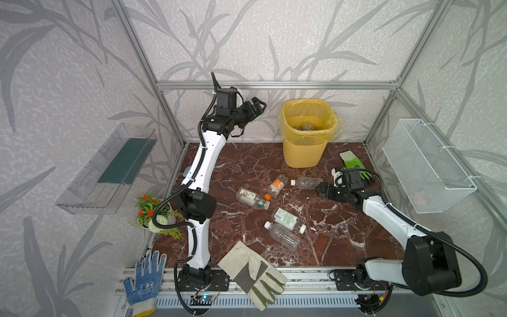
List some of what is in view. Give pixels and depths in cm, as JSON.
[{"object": "yellow ribbed plastic bin", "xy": [308, 124], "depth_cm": 107.8}, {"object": "white wire mesh basket", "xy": [432, 179], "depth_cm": 65.1}]
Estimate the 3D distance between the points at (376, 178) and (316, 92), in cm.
57.4
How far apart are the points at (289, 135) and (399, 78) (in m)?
0.61
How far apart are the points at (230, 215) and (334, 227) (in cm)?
48.8
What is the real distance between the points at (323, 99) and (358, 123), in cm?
30.6
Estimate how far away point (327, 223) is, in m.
0.90
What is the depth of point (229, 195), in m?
1.00
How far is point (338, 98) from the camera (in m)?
1.06
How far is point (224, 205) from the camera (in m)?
0.96
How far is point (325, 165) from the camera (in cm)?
112.6
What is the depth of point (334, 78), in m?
0.98
